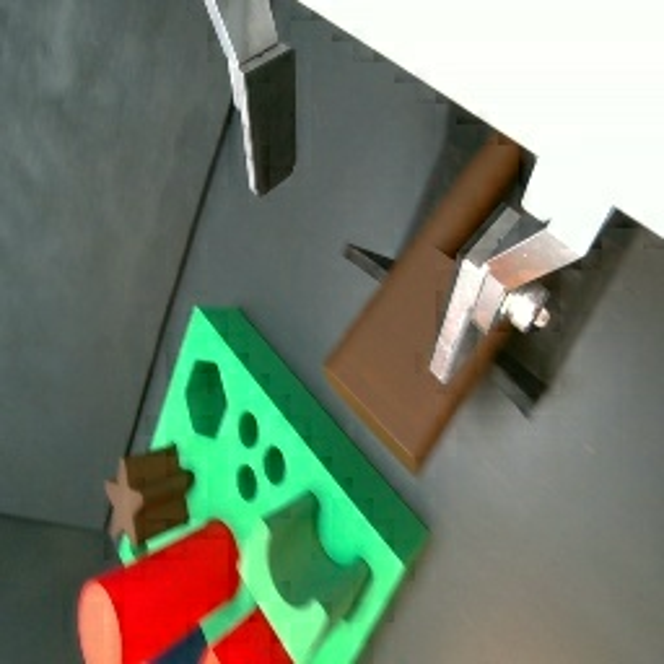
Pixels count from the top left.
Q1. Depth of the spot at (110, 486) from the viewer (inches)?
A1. roughly 13.3 inches

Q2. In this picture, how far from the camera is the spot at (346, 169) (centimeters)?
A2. roughly 32.6 centimeters

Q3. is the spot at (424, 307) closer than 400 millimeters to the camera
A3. yep

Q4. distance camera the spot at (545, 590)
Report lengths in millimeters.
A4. roughly 250 millimeters

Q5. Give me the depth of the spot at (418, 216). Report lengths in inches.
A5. roughly 11.3 inches

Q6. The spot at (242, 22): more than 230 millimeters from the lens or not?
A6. nope

